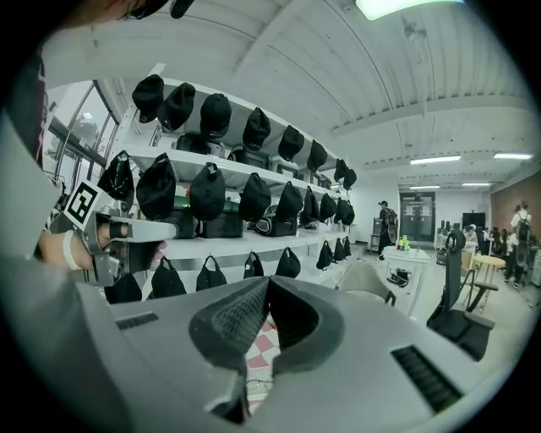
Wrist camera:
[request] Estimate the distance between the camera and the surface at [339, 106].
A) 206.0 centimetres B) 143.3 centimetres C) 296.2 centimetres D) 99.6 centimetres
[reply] B)
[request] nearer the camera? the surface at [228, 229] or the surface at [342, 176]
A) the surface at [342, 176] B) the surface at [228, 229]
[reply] B)
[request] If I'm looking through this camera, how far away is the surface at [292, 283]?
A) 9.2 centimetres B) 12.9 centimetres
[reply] A)
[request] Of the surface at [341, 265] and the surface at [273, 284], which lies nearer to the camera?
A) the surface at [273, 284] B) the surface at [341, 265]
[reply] A)
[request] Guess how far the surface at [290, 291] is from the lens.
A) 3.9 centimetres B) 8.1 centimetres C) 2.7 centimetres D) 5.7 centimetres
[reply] B)
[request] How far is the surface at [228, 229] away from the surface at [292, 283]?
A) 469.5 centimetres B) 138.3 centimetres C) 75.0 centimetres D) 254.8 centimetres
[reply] C)
